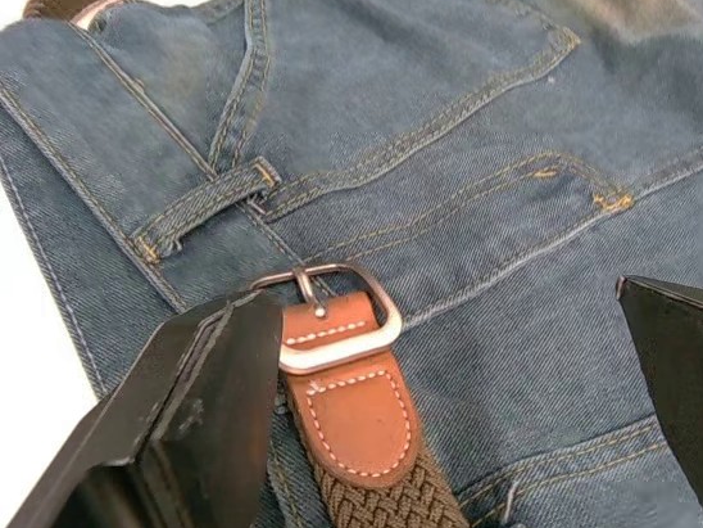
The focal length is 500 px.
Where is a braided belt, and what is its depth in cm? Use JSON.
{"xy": [386, 493], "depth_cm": 12.4}
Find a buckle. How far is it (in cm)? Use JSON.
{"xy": [295, 360], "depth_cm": 13.2}
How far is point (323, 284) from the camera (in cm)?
16.8
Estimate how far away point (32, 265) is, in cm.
17.7
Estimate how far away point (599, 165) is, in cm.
21.7
